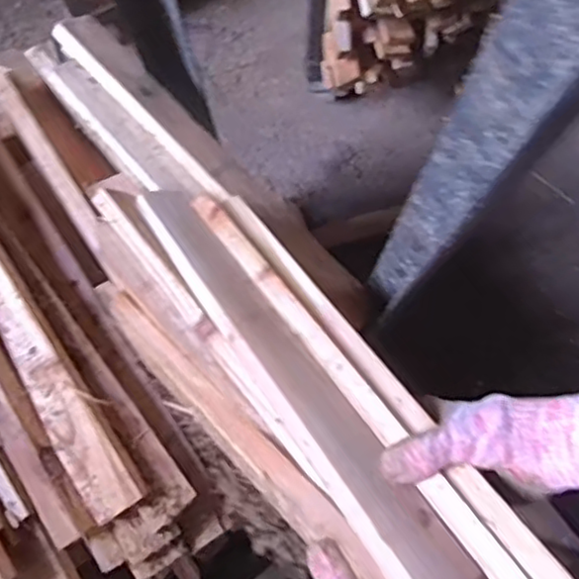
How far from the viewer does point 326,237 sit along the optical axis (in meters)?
1.58

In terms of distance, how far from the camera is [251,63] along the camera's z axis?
1630mm

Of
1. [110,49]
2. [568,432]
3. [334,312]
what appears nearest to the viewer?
[568,432]

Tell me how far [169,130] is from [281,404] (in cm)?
38.8

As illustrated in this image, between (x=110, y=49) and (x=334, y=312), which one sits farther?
(x=110, y=49)

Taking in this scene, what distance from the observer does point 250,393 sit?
55.6cm

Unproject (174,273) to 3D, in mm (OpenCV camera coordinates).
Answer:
(-108, -16, 621)

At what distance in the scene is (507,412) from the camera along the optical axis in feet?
1.52

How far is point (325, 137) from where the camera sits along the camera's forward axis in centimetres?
160.6

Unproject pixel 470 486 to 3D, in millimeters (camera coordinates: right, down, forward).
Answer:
(126, 136, 470)

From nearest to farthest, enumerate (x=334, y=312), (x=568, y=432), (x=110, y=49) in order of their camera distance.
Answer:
(x=568, y=432) → (x=334, y=312) → (x=110, y=49)

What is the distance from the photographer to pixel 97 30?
0.79m

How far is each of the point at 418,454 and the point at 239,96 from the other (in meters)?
1.30

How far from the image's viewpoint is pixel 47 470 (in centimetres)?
63.3

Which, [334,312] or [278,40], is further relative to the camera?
[278,40]

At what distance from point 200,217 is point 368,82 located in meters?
0.84

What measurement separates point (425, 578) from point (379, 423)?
0.12 m

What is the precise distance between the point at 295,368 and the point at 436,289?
1.01 m

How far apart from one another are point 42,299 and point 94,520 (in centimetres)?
22.5

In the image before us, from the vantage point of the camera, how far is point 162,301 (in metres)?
0.63

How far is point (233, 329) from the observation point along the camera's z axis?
0.56m

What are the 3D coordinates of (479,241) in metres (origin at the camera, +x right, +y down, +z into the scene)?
(0.426, -0.108, 1.493)
